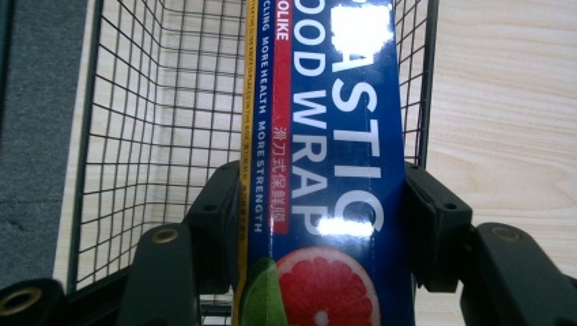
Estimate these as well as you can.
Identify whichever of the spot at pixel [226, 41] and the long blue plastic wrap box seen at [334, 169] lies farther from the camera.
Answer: The spot at pixel [226, 41]
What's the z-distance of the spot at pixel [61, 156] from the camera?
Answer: 30.3 inches
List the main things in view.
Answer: plastic wrap box, black wire basket, black gripper jaws, light wood surface
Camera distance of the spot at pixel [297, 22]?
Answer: 3.6 inches
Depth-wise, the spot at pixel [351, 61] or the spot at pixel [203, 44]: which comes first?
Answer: The spot at pixel [351, 61]
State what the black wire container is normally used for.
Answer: It is used for holding and organizing items.
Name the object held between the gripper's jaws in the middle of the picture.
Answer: a blue box of plastic food wrap
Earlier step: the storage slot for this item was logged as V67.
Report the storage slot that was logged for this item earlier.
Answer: V67
